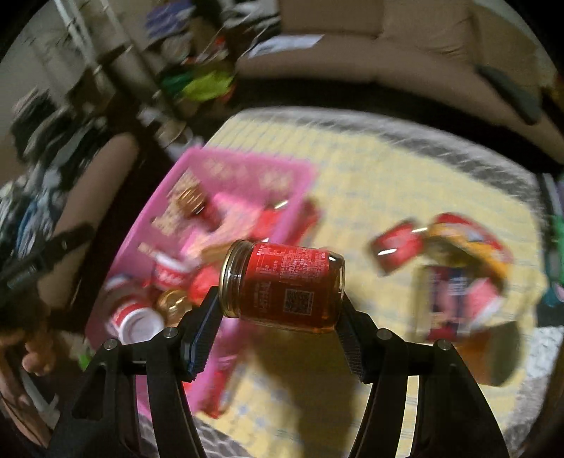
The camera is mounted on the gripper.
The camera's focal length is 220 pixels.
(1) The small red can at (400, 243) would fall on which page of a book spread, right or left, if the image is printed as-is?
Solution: right
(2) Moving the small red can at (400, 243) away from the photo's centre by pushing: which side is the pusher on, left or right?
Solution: left
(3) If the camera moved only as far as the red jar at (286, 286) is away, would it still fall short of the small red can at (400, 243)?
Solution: yes
